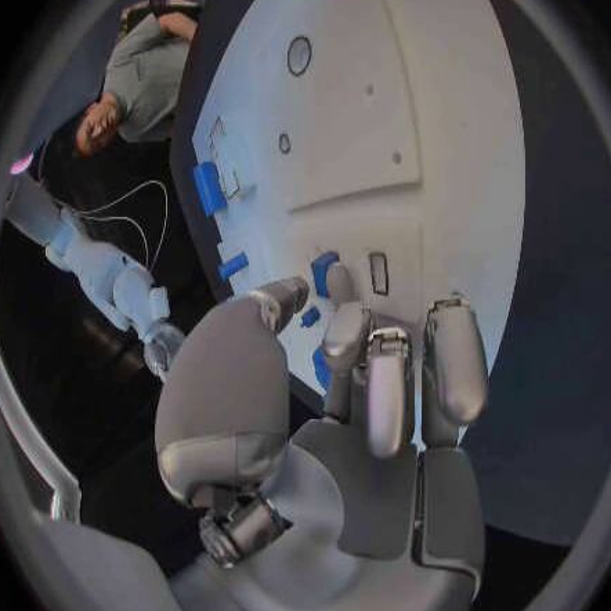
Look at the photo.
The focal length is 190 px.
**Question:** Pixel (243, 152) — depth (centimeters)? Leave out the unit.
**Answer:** 16.0

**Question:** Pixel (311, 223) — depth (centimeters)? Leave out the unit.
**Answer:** 14.3

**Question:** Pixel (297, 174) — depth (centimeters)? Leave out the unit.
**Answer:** 12.6

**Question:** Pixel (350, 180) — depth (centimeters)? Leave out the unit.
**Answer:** 9.9

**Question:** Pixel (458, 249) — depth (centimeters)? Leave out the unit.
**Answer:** 7.6

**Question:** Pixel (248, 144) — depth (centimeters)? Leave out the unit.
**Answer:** 15.7

